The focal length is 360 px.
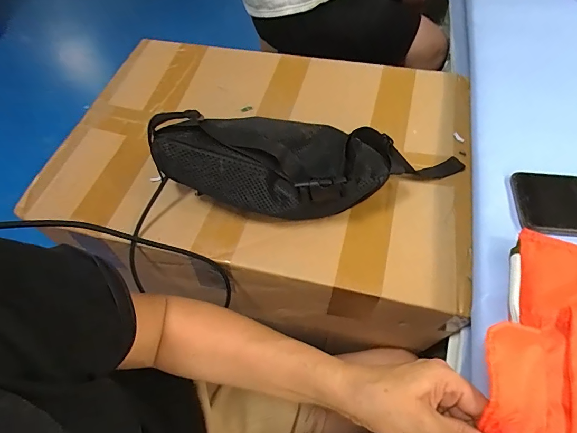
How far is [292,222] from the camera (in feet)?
1.532

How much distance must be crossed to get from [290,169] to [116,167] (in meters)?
0.284

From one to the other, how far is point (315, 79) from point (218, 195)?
0.963ft

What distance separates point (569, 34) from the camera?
1.843 ft

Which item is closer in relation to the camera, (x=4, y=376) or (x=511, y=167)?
(x=4, y=376)

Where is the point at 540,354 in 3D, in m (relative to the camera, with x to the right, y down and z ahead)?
(0.199, 0.109, 0.284)

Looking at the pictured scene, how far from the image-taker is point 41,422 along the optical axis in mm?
202

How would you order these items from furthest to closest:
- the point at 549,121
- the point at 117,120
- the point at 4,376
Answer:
the point at 117,120 → the point at 549,121 → the point at 4,376

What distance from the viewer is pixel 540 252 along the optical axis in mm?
356

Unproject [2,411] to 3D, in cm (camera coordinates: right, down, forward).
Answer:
(-14.7, 10.0, 18.6)

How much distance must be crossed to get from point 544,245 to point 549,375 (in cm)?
13.5

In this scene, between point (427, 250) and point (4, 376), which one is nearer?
point (4, 376)

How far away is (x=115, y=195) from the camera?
20.12 inches

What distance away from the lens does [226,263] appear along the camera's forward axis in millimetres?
439

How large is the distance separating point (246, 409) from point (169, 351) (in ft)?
0.555

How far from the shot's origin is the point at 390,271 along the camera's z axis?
16.58 inches

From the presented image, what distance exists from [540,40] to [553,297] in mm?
448

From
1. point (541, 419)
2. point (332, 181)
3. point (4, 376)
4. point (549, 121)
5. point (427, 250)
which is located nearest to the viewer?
point (4, 376)

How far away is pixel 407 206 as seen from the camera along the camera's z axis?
0.471m

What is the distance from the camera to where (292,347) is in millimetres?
311

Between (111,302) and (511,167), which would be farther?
(511,167)

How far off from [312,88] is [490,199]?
32.2 cm

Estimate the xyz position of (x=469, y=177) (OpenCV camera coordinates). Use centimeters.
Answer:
(24.3, -5.2, 48.3)
